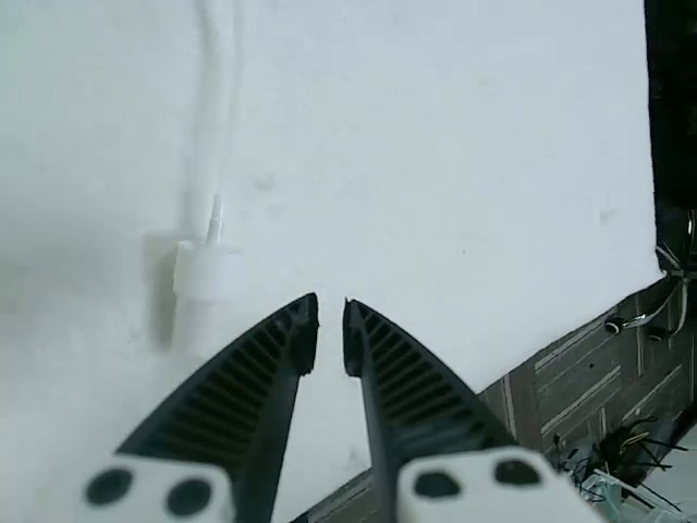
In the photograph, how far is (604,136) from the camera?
1.243ft

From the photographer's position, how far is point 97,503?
72mm

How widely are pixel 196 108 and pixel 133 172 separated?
3.4 cm

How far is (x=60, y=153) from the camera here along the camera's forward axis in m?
0.160

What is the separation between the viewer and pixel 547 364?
4.513 ft

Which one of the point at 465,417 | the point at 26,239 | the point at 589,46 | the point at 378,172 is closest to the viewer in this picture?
the point at 465,417

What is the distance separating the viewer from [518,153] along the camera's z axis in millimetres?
315

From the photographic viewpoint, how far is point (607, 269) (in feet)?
1.324

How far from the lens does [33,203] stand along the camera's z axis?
0.157 meters

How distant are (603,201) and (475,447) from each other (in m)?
0.355

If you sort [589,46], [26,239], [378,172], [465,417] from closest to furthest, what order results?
[465,417] → [26,239] → [378,172] → [589,46]

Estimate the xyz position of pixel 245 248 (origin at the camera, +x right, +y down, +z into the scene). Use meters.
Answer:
(-0.048, -0.005, 0.208)

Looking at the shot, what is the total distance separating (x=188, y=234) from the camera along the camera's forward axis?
19.1 centimetres

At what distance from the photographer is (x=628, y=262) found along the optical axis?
0.426 meters

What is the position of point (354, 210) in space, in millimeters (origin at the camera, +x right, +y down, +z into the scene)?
(-2, -25, 241)

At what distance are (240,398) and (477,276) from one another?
22.9cm

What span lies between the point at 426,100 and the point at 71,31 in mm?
161

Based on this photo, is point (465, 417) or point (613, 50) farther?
point (613, 50)

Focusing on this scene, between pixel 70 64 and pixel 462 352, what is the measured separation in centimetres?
24.5

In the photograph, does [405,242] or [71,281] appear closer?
[71,281]

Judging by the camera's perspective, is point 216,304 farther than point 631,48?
No

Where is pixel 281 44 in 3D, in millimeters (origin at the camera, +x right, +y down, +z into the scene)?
(-32, -89, 201)

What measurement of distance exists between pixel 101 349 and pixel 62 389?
1.8 centimetres
